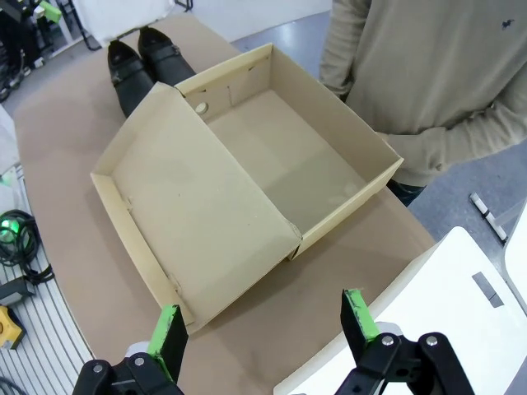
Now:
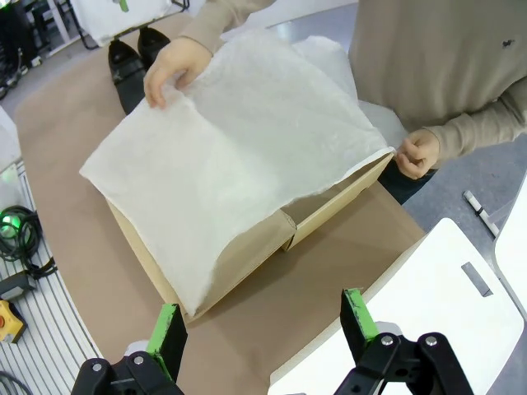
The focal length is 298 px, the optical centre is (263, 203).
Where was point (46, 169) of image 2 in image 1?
[44, 173]
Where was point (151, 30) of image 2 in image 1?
[151, 30]
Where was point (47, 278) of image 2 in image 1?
[46, 284]
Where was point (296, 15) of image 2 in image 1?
[300, 15]
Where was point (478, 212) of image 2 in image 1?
[484, 215]
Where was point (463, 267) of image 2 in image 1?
[473, 276]
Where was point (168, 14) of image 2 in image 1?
[171, 14]
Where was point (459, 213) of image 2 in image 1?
[466, 216]
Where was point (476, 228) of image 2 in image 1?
[482, 231]
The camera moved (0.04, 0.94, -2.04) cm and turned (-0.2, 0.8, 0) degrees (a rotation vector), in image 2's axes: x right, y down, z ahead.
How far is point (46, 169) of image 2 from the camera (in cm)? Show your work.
Match in image 1: (44, 173)
Lens distortion: too large to triangulate
Depth: about 53.5 cm
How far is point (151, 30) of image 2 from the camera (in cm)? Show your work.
Match in image 1: (151, 30)
Lens distortion: too large to triangulate
Depth: about 59.0 cm
